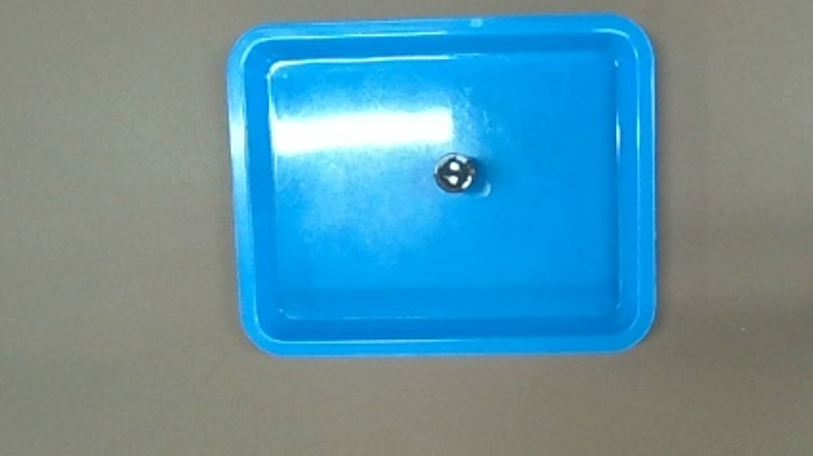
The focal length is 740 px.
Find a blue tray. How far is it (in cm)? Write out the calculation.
Pixel: (443, 178)
Edges: (235, 193), (653, 181)
Apparent span = √((653 - 235)² + (193 - 181)²) = 418 px
True span ≈ 33.2 cm
Depth = focal length · true span / apparent span = 740 · 33.2 / 418 = 58.8 cm
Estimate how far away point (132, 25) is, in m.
0.60
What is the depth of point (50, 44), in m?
0.61
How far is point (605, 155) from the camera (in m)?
0.60
